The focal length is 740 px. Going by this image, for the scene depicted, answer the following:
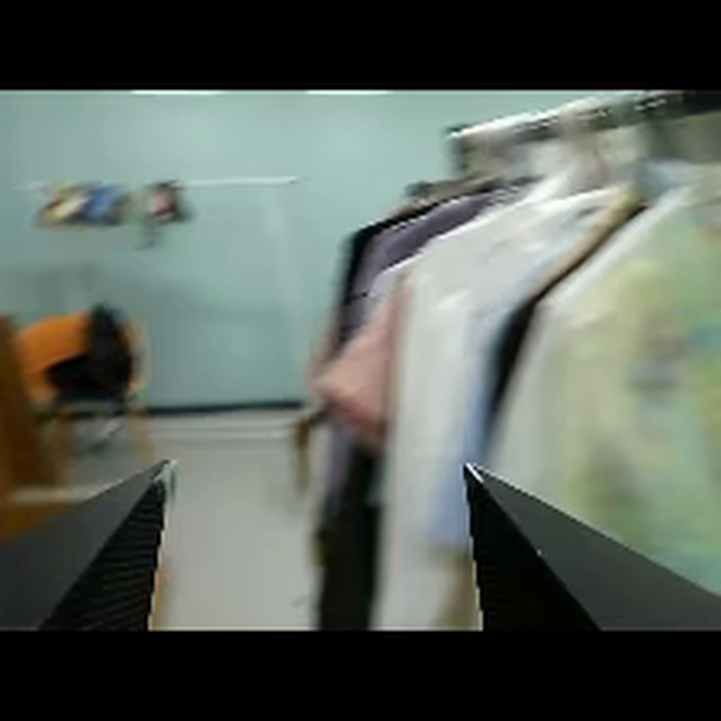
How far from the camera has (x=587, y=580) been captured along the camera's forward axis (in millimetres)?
135

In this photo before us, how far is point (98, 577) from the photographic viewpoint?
0.496ft

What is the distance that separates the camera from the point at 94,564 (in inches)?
5.81

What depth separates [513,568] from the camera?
162mm

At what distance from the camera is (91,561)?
144 mm
